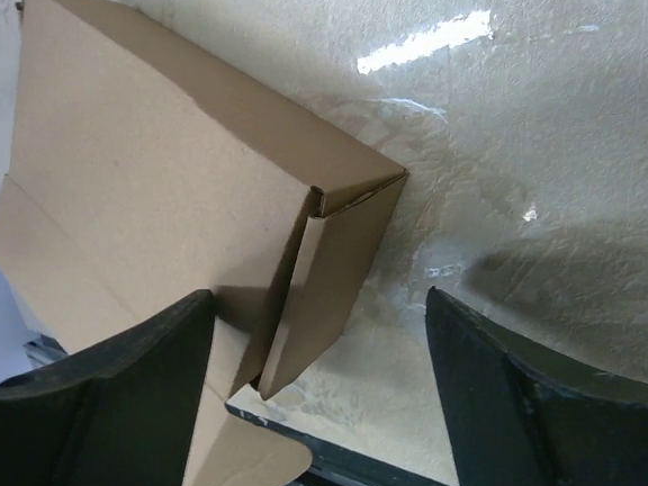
What's the depth of the surface at [618, 79] in this frame? Report lengths in cm. Spell it out.
Answer:
Eleven centimetres
How far off is the surface at [206, 275] from whoever took this picture? Report lengths in cm. Spell it out.
Answer:
Fifteen centimetres
What's the range from the camera to the surface at [163, 239]? Report lengths in cm. Spell it out.
Answer:
Sixteen centimetres
I'd like to know which is nearer the camera: the surface at [313, 65] or the surface at [537, 123].
Answer:
The surface at [537, 123]
how far away is the surface at [365, 30] from the camera in this shot
Report lengths in cm. Spell it out.
Answer:
Fifteen centimetres
Calculate the distance from the surface at [365, 30] to the surface at [612, 339]. Report lengths in cm. Spell it out.
Answer:
Twelve centimetres
